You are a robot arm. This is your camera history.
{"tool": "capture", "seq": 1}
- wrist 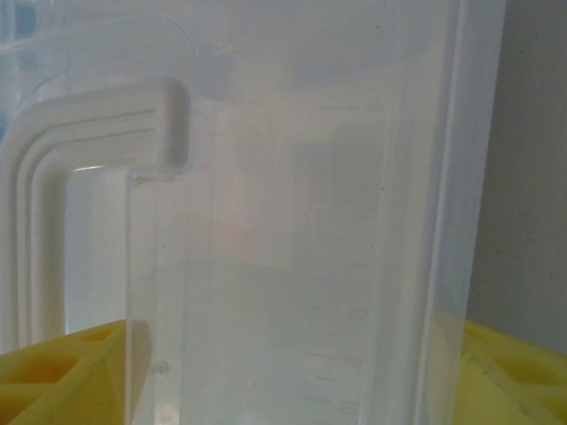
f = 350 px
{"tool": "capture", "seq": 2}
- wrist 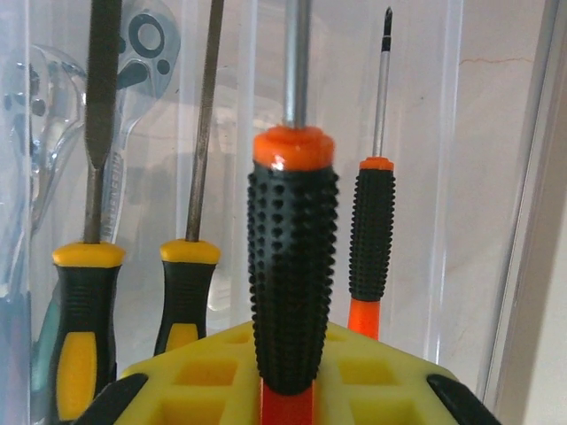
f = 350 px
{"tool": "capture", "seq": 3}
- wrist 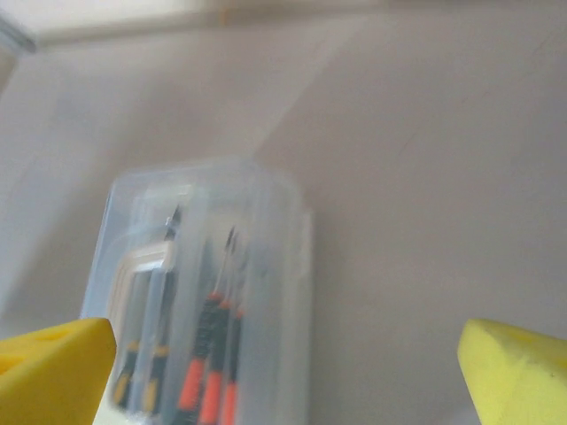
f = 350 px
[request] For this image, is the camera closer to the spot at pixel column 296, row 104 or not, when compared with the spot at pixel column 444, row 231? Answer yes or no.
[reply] no
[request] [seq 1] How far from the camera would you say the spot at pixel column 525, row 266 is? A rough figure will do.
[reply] 127 millimetres
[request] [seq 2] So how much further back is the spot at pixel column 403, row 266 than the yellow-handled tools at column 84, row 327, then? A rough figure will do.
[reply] 162 millimetres
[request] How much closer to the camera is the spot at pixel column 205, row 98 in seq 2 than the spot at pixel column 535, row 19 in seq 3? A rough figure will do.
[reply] 114 millimetres
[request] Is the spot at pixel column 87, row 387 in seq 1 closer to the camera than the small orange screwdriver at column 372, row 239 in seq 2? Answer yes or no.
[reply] yes
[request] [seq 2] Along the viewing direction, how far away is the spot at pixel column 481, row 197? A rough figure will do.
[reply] 265 millimetres
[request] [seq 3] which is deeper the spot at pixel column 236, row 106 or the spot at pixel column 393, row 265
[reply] the spot at pixel column 236, row 106
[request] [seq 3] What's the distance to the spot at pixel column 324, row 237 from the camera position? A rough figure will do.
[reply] 328 millimetres
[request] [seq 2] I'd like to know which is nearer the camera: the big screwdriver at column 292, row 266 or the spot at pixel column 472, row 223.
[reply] the big screwdriver at column 292, row 266
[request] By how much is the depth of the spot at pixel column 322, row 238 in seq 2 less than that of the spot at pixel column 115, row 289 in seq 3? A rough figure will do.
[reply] 197 millimetres
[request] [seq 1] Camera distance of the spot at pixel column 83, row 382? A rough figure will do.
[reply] 66 millimetres
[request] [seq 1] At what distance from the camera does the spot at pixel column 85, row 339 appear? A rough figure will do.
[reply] 78 millimetres
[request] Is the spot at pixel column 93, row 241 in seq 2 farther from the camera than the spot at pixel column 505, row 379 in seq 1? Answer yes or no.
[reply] yes
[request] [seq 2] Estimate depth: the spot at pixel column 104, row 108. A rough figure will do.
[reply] 101 millimetres
